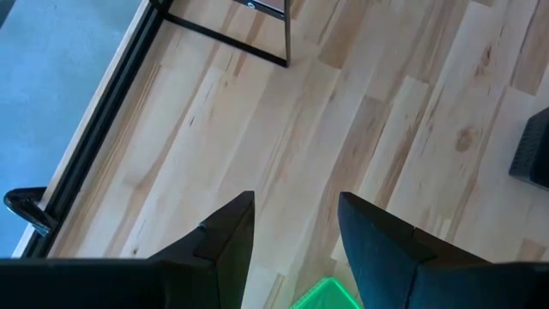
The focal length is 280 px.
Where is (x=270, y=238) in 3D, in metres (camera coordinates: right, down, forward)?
(-0.008, 0.113, 0.387)

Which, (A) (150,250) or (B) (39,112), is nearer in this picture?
(A) (150,250)

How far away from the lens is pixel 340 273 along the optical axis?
0.38 meters

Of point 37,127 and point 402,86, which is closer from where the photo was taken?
point 402,86

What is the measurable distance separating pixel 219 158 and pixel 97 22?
1439 millimetres

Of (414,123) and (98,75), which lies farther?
(98,75)

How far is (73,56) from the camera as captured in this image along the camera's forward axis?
1361mm

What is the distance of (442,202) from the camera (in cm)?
38.5

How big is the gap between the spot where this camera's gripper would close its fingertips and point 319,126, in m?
0.30

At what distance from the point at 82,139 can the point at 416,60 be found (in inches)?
19.53

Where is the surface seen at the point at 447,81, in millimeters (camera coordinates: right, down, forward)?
(250, -111, 402)

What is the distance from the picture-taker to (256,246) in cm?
38.6

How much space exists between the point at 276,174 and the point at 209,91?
158 mm

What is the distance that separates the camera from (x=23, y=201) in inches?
14.73

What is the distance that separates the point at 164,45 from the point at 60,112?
127.1cm

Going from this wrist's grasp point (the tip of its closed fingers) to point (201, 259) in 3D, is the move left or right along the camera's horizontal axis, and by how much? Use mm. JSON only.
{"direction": "left", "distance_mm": 26}

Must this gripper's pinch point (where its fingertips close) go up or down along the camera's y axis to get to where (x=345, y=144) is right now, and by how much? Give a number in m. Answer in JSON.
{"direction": "up", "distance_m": 0.037}

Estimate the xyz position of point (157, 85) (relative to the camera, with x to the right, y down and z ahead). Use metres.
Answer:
(-0.178, -0.107, 0.413)

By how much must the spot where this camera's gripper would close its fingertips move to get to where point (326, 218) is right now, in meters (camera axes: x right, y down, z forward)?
(0.060, 0.067, 0.278)

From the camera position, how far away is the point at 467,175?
15.27 inches

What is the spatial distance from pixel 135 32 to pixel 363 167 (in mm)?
389

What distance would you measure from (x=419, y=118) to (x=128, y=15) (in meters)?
1.51

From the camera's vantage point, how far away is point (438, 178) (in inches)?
15.30

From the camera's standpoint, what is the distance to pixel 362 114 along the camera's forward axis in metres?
0.40

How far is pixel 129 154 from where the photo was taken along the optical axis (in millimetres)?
404
